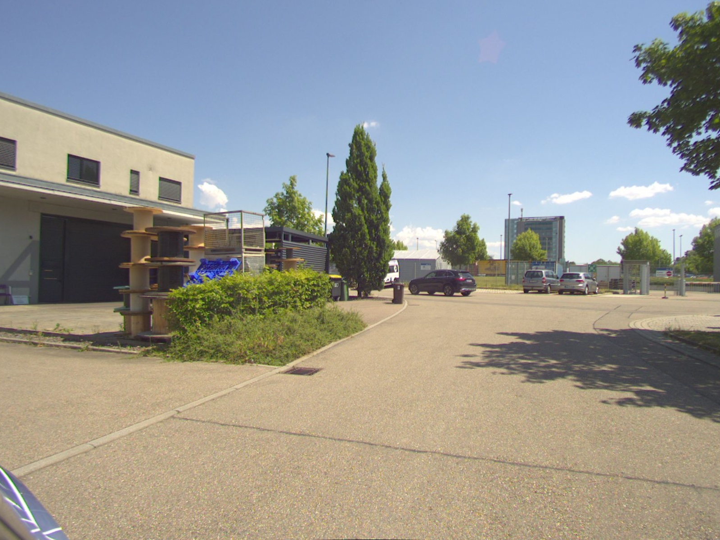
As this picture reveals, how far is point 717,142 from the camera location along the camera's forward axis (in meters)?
8.48

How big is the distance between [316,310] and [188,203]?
67.9 ft

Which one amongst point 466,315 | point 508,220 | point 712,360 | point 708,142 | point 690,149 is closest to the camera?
point 712,360

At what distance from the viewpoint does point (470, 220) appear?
3715 cm

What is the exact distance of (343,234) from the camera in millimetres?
23923

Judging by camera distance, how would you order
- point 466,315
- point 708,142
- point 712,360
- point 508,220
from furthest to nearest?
point 508,220, point 466,315, point 708,142, point 712,360

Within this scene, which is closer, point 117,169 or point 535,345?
point 535,345

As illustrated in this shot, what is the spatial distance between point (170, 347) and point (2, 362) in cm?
273

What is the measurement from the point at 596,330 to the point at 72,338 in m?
12.5

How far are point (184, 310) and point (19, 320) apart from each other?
9911mm

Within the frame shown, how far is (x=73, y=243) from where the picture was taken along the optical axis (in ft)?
76.0

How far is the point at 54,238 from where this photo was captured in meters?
22.4

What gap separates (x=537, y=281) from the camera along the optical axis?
29.7 m

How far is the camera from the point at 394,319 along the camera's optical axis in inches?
580

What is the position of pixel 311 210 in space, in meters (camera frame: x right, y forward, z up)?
(-3.33, 31.22, 4.03)

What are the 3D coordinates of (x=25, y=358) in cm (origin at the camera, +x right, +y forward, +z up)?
(-610, 837, -157)

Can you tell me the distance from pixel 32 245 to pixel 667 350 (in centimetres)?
2477

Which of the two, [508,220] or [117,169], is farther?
[508,220]

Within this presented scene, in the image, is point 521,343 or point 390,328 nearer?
point 521,343

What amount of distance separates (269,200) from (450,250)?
15097 millimetres

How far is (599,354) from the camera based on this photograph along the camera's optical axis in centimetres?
795

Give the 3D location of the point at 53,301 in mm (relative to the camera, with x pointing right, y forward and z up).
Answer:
(-15000, 22415, -1518)

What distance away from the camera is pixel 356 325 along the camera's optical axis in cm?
1066
